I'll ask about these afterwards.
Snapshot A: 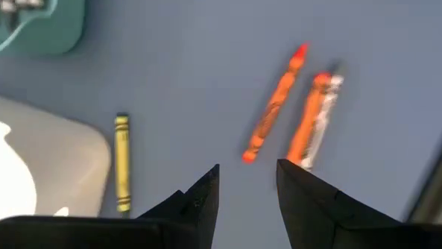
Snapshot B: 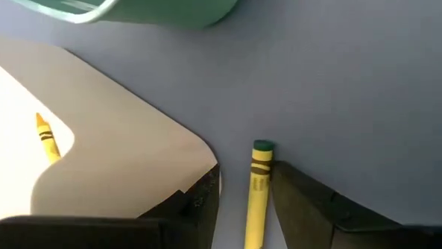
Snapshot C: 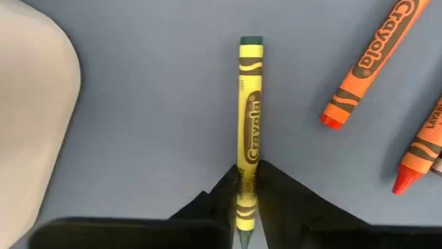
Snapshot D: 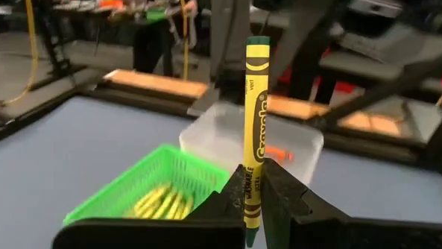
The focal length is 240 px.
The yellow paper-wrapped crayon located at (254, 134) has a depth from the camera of 9.2 centimetres.
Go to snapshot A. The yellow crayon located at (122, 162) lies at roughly 19.0 centimetres from the camera.
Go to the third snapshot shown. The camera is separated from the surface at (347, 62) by 8.9 centimetres.
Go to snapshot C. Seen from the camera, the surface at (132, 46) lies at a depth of 9.6 centimetres.
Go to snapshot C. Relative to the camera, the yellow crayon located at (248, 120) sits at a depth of 9.1 centimetres.
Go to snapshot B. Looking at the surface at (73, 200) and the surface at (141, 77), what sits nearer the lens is the surface at (73, 200).
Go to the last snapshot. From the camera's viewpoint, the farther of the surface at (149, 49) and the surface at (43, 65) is the surface at (43, 65).
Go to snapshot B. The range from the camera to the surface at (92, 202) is 6.8 centimetres.
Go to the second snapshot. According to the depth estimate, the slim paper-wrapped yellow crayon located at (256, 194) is 10.6 centimetres from the camera.
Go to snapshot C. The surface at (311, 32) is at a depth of 8.7 centimetres.
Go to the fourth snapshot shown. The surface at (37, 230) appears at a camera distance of 28.4 centimetres.
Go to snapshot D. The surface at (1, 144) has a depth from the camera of 40.9 centimetres.
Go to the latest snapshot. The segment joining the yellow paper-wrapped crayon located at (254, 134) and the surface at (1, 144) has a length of 50.4 centimetres.
